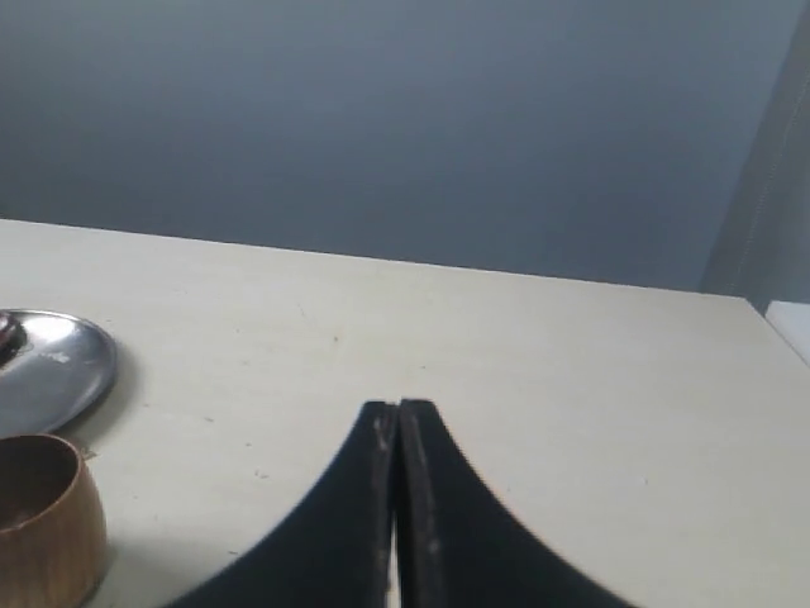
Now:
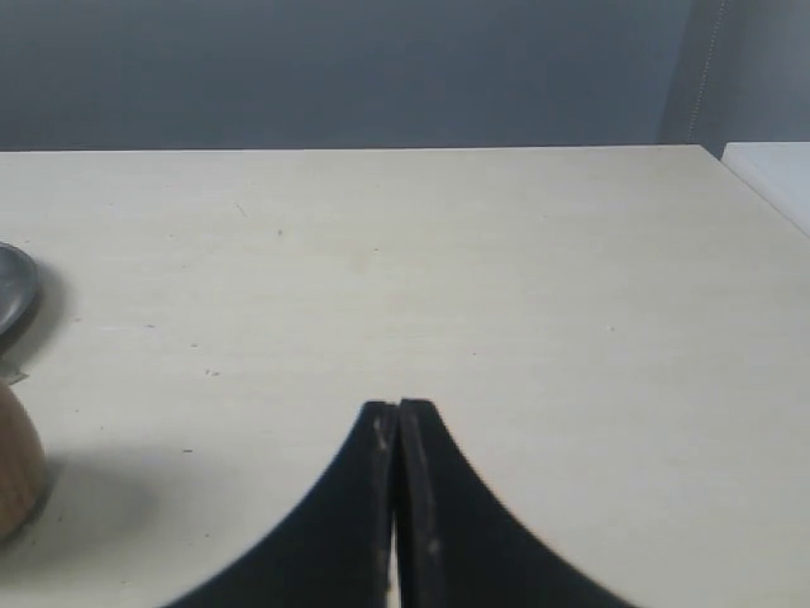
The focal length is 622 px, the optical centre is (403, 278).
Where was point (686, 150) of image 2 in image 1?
[730, 301]
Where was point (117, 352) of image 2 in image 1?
[177, 442]
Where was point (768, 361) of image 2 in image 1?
[797, 537]
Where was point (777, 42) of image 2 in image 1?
out of view
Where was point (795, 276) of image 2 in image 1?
out of view
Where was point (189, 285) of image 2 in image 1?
[248, 382]
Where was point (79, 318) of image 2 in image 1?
[147, 403]
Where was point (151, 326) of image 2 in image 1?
[210, 419]
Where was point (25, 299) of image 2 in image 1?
[105, 378]
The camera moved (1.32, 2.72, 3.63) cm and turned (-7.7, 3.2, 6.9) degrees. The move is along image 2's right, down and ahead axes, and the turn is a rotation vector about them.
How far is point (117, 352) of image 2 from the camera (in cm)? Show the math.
Match in image 1: (177, 442)
Lens distortion: small
Corrected for the turn = (177, 442) rotated by (7.7, -3.2, -6.9) degrees = (160, 385)
Shift in x = 160 - 117 = 43 px
Pixels from centre = 160 - 403 = -243 px
Depth = (focal length × move right - pixels from centre × move ahead) / shift = (622 × 1.32 - (-243) × 3.63) / 43 = (821.04 - (-882.09)) / 43 = 1703.13 / 43 = 39.6 cm
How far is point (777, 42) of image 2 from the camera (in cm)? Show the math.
Match in image 1: out of view, so can't triangulate
Depth ≈ 85.6 cm
